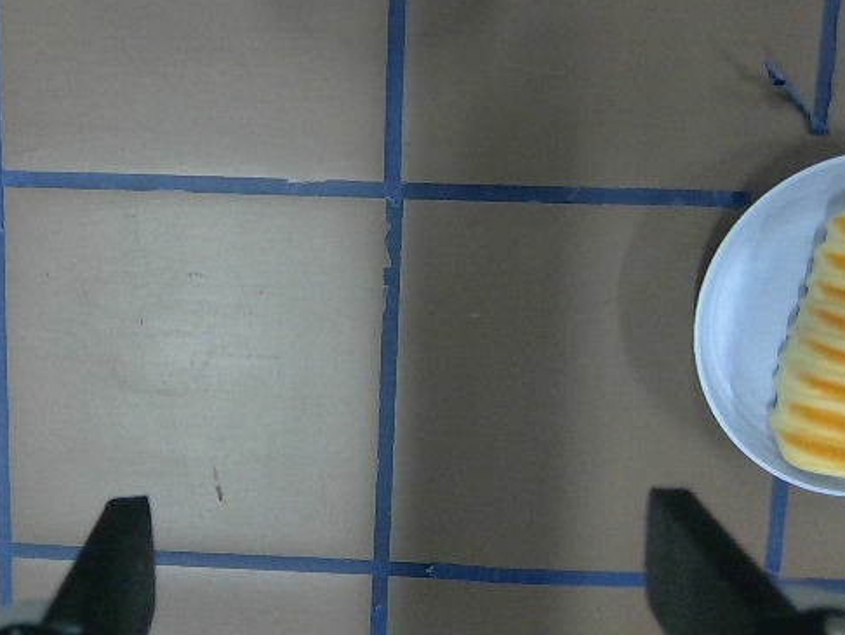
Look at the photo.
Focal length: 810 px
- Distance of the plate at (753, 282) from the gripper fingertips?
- 387 mm.
